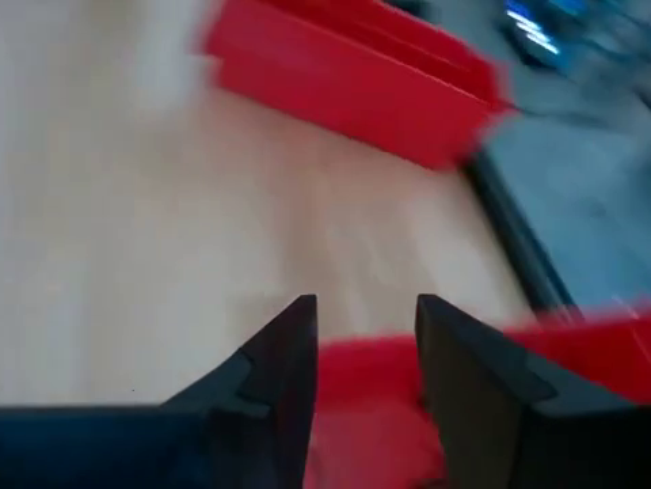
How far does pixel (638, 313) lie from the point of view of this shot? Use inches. 13.0 inches
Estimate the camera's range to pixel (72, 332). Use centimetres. 27.3 centimetres
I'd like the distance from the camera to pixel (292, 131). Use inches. 17.3 inches
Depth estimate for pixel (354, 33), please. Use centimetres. 47.9 centimetres
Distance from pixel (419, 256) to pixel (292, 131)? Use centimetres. 17.6 centimetres
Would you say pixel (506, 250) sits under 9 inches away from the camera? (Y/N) N
